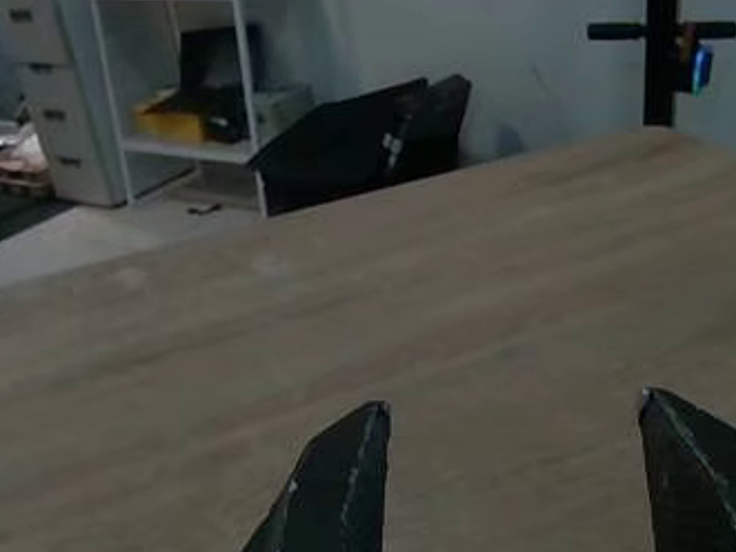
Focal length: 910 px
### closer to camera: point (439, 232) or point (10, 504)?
point (10, 504)

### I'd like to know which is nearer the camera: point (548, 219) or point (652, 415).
point (652, 415)

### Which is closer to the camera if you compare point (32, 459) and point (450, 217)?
point (32, 459)

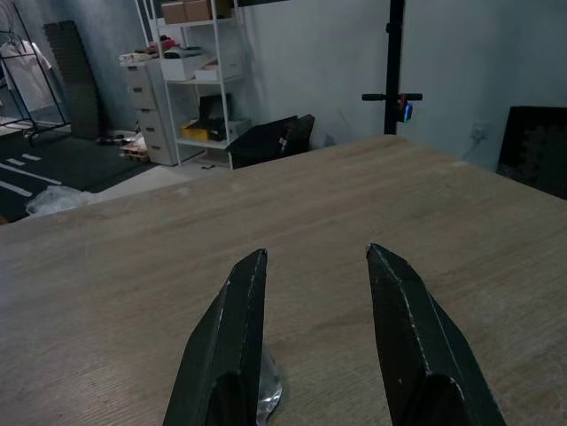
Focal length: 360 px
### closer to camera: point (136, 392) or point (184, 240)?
point (136, 392)

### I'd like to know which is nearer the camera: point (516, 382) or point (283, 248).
point (516, 382)

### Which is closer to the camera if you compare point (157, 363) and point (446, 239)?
point (157, 363)

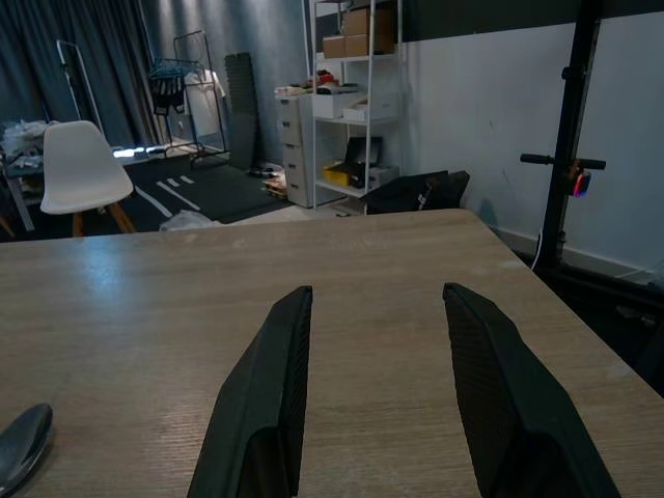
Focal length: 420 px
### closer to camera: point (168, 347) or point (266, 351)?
point (266, 351)

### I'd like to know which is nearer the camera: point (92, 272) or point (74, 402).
point (74, 402)

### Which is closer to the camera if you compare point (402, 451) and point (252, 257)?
point (402, 451)

